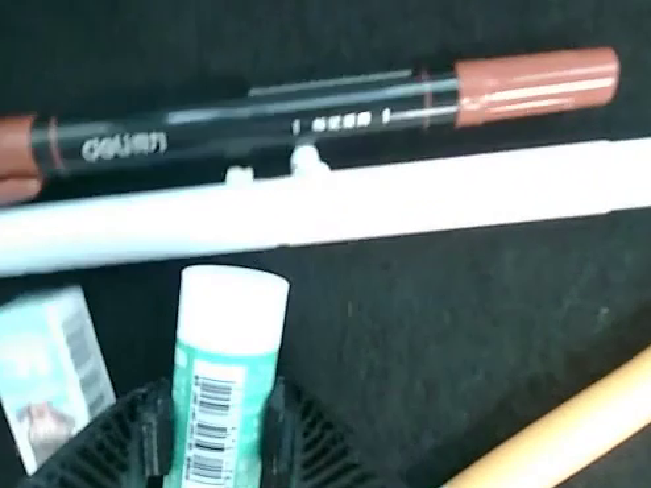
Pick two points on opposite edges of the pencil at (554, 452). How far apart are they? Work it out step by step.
True span ≈ 1.3 cm
Opposite edges: (535, 422), (570, 476)
Apparent span = √((570 − 535)² + (476 − 422)²) = 64 px
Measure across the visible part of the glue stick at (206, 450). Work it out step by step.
True span ≈ 1.8 cm
Opposite edges: (173, 447), (260, 456)
Apparent span = √((260 − 173)² + (456 − 447)²) = 87 px
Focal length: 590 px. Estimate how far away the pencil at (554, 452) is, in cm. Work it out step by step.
Distance = focal length × true span ÷ apparent span = 590 × 1.3 ÷ 64 = 12.0 cm
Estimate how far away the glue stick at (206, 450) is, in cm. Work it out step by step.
Distance = focal length × true span ÷ apparent span = 590 × 1.8 ÷ 87 = 12.2 cm
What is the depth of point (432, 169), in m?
0.11
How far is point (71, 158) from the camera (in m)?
0.12
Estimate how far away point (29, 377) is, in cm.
12.7
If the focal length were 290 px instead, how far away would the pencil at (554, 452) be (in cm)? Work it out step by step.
Distance = focal length × true span ÷ apparent span = 290 × 1.3 ÷ 64 = 5.9 cm
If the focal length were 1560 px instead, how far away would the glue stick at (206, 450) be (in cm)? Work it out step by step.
Distance = focal length × true span ÷ apparent span = 1560 × 1.8 ÷ 87 = 32.3 cm
